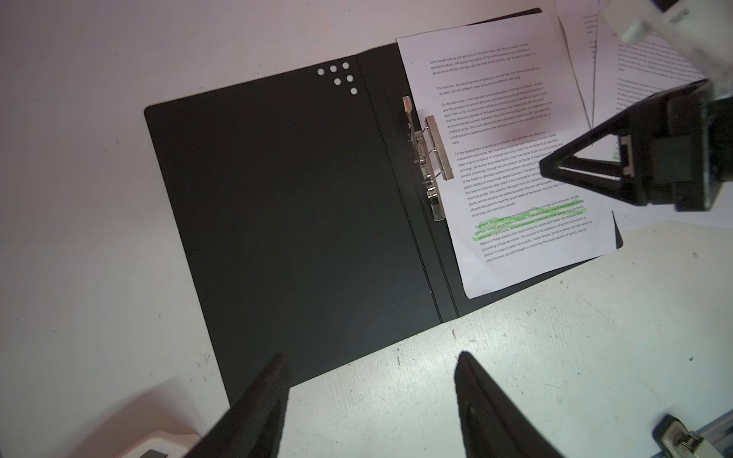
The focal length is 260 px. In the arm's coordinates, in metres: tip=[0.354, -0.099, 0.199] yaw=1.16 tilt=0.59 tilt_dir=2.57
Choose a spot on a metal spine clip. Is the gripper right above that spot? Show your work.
Metal spine clip: at (418, 139)
Spot straight below the gripper: (347, 297)
Error right in the image ≈ 0.082 m
Error up in the image ≈ 0.170 m
Image right, in the arm's axes = (cos(yaw), sin(yaw)) = (cos(1.16), sin(1.16)) = (0.399, 0.917)
Image up, in the arm's axes = (-sin(yaw), cos(yaw)) = (-0.917, 0.399)
Move = error right * image right + error up * image up = 0.082 * (0.399, 0.917) + 0.170 * (-0.917, 0.399) = (-0.123, 0.143) m
Target = tip + move = (0.354, -0.099) + (-0.123, 0.143) = (0.231, 0.044) m
Length of the move = sqrt((-0.123)^2 + 0.143^2) = 0.189 m
Lined up (within 0.02 m)? 0.189 >= 0.02, so no
